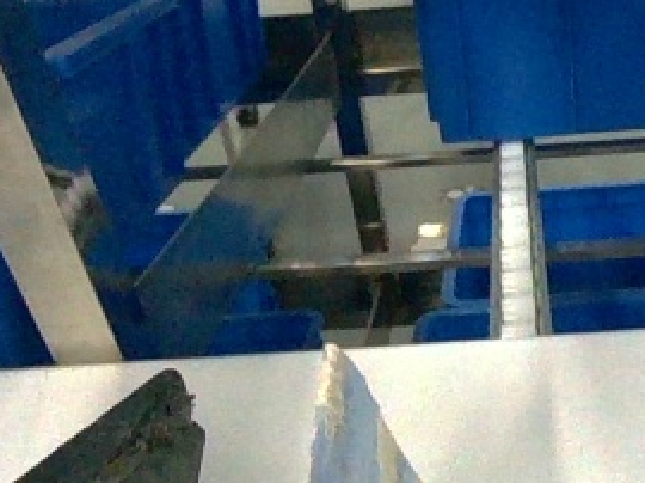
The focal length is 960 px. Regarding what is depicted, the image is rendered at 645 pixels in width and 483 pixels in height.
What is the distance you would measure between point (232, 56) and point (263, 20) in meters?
0.137

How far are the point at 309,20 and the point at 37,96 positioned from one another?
2.391 feet

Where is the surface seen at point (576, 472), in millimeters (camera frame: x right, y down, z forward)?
(110, 100, 408)

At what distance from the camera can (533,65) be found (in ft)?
2.739

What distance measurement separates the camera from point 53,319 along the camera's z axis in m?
0.519

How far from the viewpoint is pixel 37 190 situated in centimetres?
46.9

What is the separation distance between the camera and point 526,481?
1.346 ft

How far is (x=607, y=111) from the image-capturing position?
0.844 m

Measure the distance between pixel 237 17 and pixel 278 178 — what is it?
25.7 cm

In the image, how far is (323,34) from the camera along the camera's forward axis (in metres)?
1.133

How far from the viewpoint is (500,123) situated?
86.9cm

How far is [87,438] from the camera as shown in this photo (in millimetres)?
91

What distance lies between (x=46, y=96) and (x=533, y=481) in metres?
0.281

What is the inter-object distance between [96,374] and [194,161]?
0.586 meters

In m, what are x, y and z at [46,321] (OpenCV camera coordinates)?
(-0.136, 0.039, 0.520)

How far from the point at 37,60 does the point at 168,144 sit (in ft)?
1.315

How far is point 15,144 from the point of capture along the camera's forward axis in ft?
1.491

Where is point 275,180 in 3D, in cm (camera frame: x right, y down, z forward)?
(-3.9, -5.7, 89.0)
